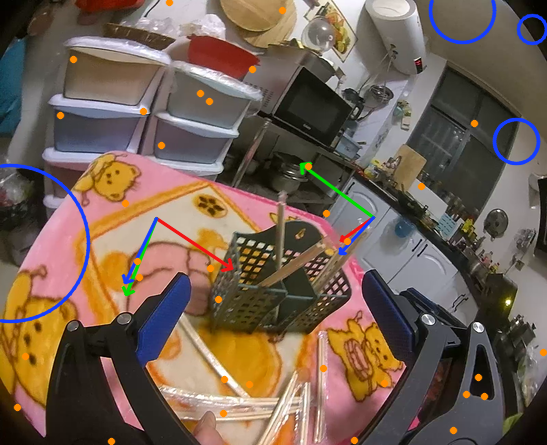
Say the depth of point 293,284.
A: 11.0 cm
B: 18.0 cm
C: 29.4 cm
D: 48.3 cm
C
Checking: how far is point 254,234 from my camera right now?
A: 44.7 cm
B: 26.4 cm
B
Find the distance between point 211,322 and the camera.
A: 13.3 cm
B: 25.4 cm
B
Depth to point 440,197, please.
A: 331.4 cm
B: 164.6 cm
B
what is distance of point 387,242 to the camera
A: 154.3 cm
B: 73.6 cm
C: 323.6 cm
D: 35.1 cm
A
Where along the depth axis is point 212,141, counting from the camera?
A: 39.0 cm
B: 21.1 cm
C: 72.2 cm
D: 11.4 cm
C
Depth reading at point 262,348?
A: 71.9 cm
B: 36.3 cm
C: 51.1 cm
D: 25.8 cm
D
